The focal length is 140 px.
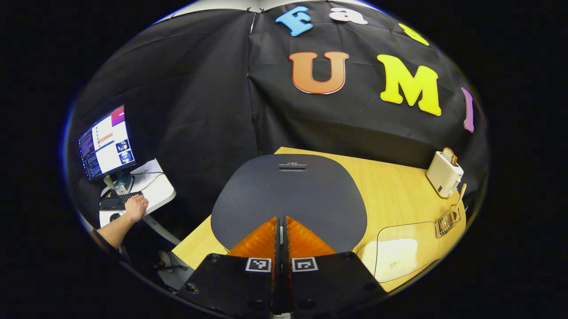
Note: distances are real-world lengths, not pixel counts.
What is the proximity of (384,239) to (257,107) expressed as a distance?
2.965 ft

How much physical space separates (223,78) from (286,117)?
46.3 centimetres

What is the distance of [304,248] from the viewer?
0.086 metres

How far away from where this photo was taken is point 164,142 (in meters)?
0.602

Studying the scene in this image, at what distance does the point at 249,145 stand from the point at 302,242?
0.878m

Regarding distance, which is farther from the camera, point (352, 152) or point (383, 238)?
point (352, 152)

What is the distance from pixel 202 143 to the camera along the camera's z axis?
747mm

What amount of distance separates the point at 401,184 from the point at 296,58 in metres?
0.802

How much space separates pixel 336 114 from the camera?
0.572 m

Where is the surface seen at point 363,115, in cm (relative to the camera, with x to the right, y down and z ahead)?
(34.8, -22.2, 51.0)

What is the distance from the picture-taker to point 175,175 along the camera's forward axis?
71.7 cm

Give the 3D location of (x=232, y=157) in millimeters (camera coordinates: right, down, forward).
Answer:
(-332, -26, 893)

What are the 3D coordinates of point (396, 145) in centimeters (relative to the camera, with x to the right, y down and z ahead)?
(51.8, -8.0, 48.2)

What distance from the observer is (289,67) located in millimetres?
566

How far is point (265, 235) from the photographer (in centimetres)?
10.4

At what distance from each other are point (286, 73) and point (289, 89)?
0.332ft

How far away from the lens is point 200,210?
3.005 feet

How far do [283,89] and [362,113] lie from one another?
1.347ft

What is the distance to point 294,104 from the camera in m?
0.647

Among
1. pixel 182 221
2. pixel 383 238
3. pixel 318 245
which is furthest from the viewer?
pixel 182 221

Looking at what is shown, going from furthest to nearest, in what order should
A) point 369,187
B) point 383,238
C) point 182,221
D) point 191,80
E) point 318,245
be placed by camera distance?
point 182,221
point 191,80
point 369,187
point 383,238
point 318,245

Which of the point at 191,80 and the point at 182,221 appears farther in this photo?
the point at 182,221

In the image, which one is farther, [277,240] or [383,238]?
[383,238]
